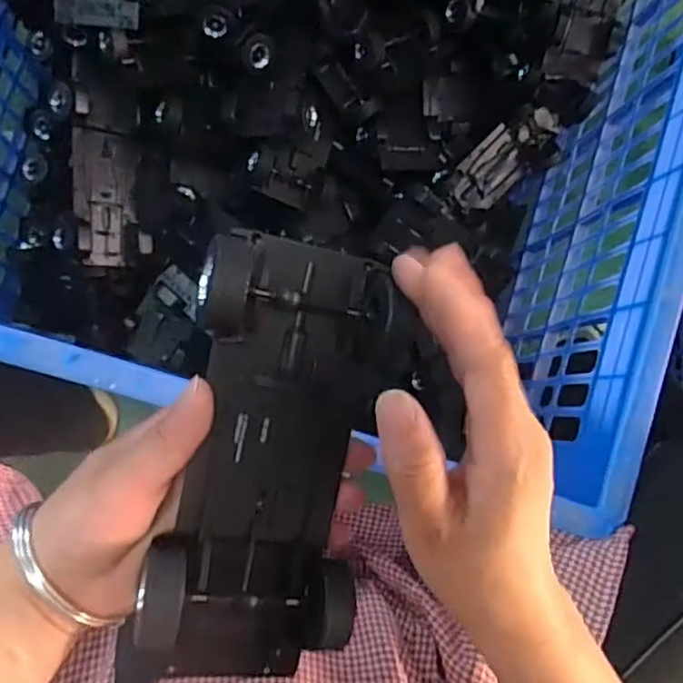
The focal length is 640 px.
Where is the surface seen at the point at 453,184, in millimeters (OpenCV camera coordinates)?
(124, -173, 711)

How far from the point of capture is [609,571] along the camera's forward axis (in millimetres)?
426

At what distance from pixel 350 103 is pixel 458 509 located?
508mm

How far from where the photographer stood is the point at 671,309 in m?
0.474

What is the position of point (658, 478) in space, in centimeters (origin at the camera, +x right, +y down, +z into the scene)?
(23.7, 10.2, 48.1)

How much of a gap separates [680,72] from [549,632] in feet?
1.646

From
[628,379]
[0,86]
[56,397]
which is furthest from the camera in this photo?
[0,86]

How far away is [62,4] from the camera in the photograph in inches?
21.77

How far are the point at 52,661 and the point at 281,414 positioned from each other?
14.3 cm

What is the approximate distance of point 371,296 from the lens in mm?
283

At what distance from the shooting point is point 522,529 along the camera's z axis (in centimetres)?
23.4

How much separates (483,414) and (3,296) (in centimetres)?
68.5

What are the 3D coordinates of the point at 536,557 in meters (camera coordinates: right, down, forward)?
(0.075, 0.083, 0.246)

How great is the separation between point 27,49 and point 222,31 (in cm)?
21.9

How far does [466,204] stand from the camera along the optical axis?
2.403 feet

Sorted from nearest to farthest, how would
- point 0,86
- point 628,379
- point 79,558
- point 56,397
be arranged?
point 79,558 < point 628,379 < point 56,397 < point 0,86

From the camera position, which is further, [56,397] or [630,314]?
[56,397]

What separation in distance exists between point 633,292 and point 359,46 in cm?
34.7

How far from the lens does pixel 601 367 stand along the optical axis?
1.670ft

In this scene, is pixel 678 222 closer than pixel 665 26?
Yes

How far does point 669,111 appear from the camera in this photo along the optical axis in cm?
54.3

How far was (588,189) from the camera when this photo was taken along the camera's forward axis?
2.161ft
